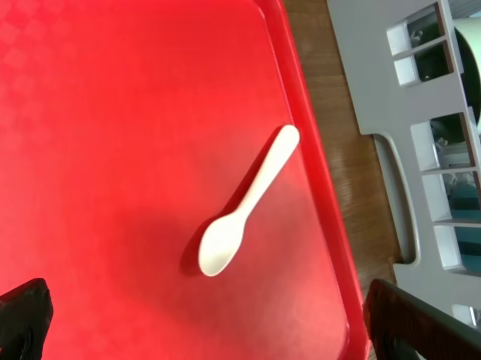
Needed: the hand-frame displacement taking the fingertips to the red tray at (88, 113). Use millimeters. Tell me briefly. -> About 88 mm left, 13 mm up and 160 mm forward.
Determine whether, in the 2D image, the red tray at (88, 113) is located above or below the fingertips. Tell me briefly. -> The red tray at (88, 113) appears above the fingertips in the 2D image.
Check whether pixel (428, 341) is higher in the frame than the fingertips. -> No.
